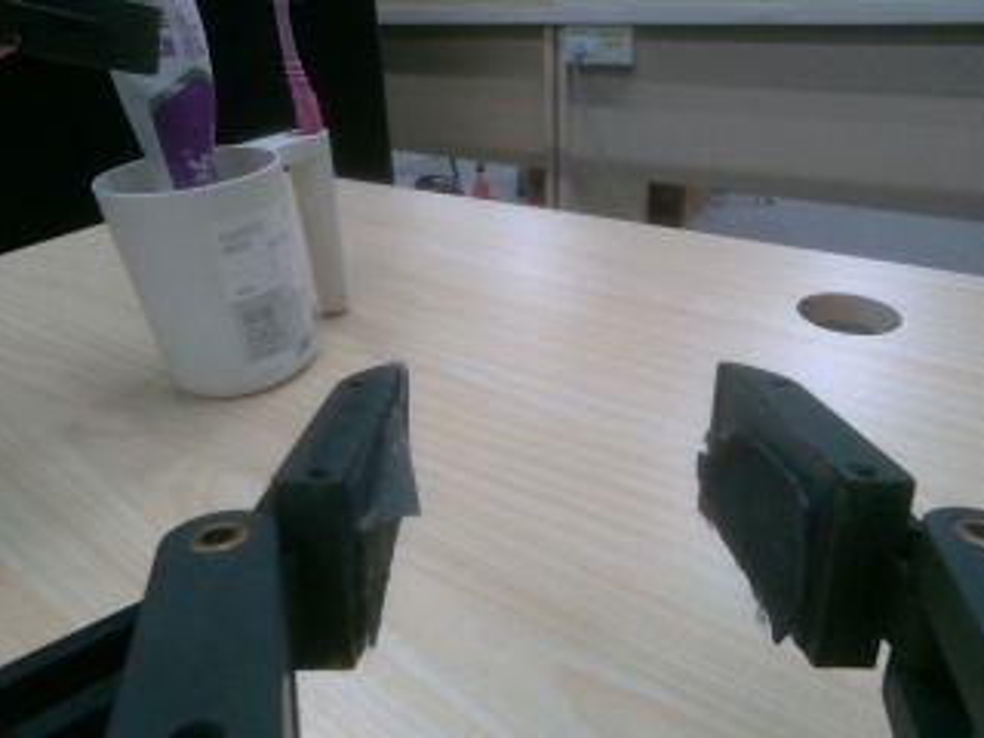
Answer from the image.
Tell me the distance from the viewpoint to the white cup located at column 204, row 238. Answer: 26.4 cm.
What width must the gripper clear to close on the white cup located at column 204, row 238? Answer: 6.9 cm.
